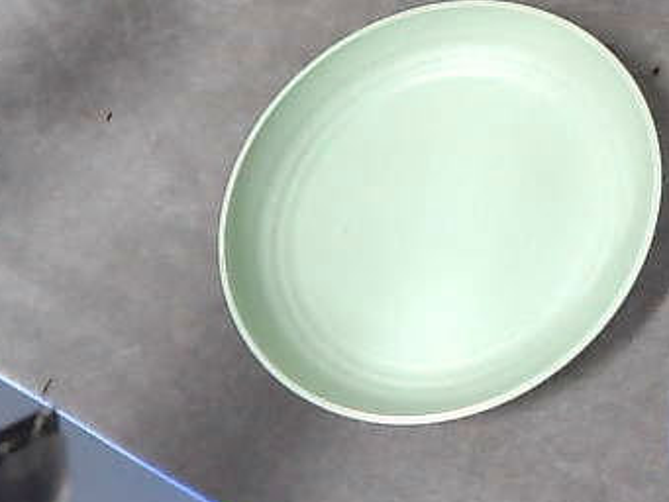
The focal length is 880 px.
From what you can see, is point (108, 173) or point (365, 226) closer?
point (365, 226)

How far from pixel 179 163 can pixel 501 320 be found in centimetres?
20.2

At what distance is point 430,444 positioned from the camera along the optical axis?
0.358 metres

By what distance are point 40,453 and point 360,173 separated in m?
0.307

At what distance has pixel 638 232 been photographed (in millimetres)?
339

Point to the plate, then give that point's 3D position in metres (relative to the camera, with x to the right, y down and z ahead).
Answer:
[442, 206], at (0.048, -0.020, 0.391)

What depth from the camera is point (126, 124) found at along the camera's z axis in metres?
0.499

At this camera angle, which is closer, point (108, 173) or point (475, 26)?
point (475, 26)

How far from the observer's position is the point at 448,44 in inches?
16.18

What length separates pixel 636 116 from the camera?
0.352m

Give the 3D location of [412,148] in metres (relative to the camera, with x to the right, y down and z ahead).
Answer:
(0.036, -0.048, 0.408)

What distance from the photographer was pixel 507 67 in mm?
396

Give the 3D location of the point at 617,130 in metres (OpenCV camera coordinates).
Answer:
(0.117, -0.050, 0.361)

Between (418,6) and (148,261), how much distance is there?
188 millimetres

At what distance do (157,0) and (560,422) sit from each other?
13.48 inches

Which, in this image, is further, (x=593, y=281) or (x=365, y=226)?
(x=365, y=226)

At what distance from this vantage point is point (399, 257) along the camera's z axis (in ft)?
1.280

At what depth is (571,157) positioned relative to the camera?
372 mm
